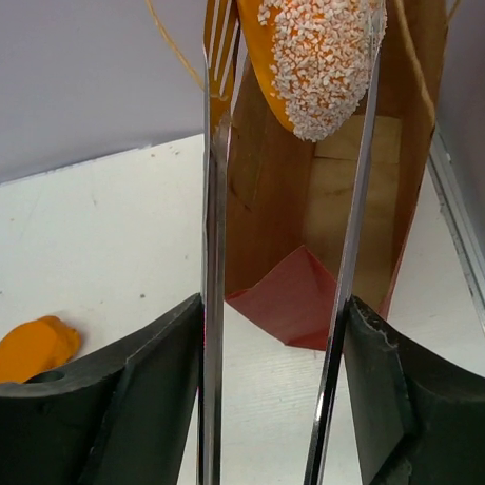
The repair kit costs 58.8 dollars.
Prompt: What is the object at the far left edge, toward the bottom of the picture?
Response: A rounded orange object

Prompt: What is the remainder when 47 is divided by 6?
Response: The remainder is 5

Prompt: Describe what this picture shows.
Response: A gripper with two thin metal fingers holds an orange item covered in white bits above a brown paper bag on a white surface.

Prompt: How far is the sprinkle-frosted donut at (319, 57) from the end effector fingertips, in m? Round it. Return JSON.
Response: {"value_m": 0.09}

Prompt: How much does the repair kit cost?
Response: The repair kit costs 58.8 dollars.

